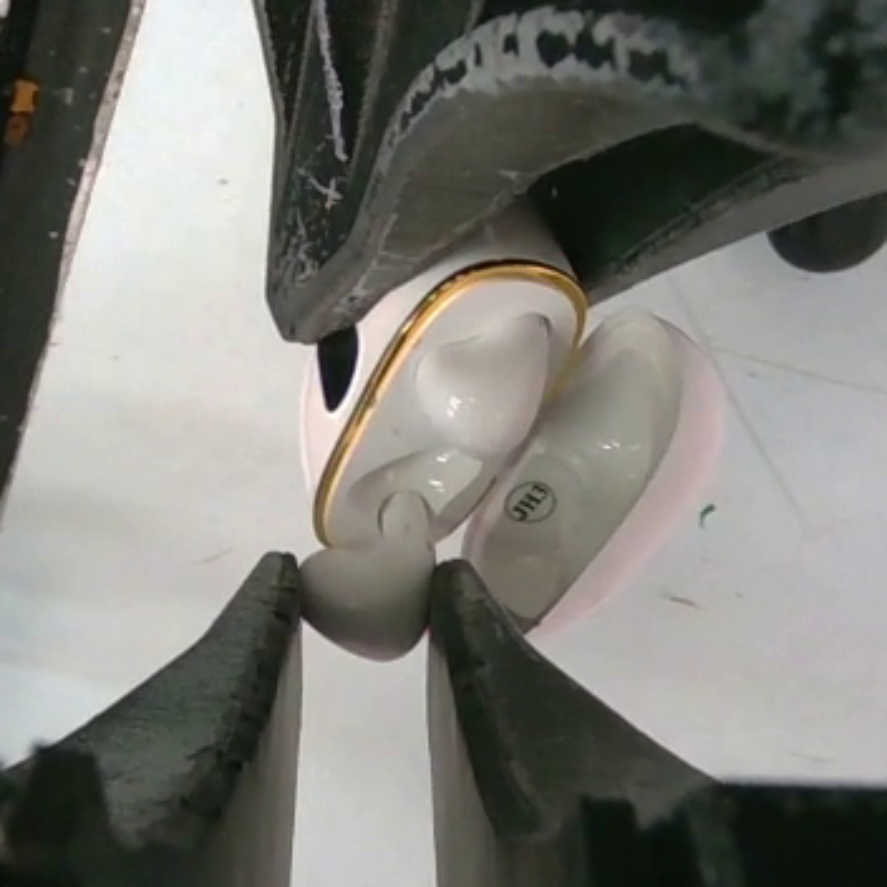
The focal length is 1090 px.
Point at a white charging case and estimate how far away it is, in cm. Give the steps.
Location: (412, 419)
Edges: (314, 490), (584, 295)
Apparent size = sqrt((584 - 314)^2 + (490 - 295)^2) = 333 px
Real size: about 4.2 cm
Distance = focal length * real size / apparent size = 1090 * 4.2 / 333 = 13.7 cm
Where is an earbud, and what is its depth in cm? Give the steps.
Location: (487, 371)
Edges: (429, 417), (548, 373)
Apparent size = sqrt((548 - 429)^2 + (417 - 373)^2) = 127 px
Real size: about 1.5 cm
Distance = focal length * real size / apparent size = 1090 * 1.5 / 127 = 12.9 cm
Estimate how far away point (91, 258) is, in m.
0.336
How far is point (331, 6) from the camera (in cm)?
11.0
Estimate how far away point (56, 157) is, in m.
0.324
